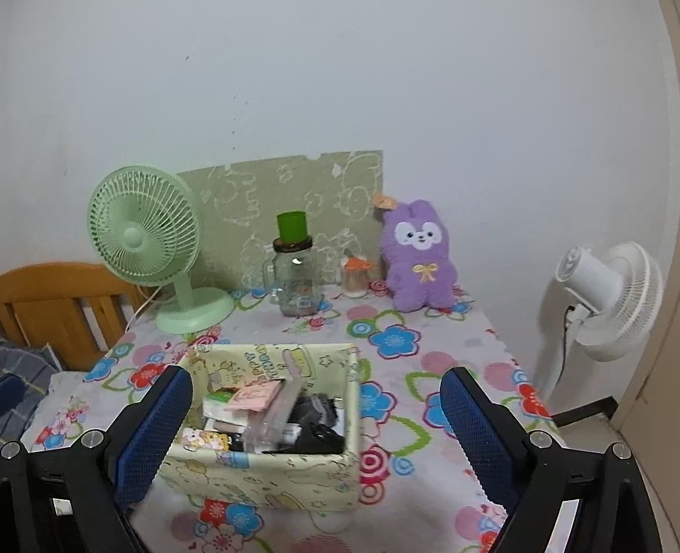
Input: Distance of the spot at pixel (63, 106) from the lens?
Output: 525 millimetres
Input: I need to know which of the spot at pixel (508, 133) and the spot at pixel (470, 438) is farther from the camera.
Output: the spot at pixel (508, 133)
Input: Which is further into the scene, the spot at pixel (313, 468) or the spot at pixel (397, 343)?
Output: the spot at pixel (397, 343)
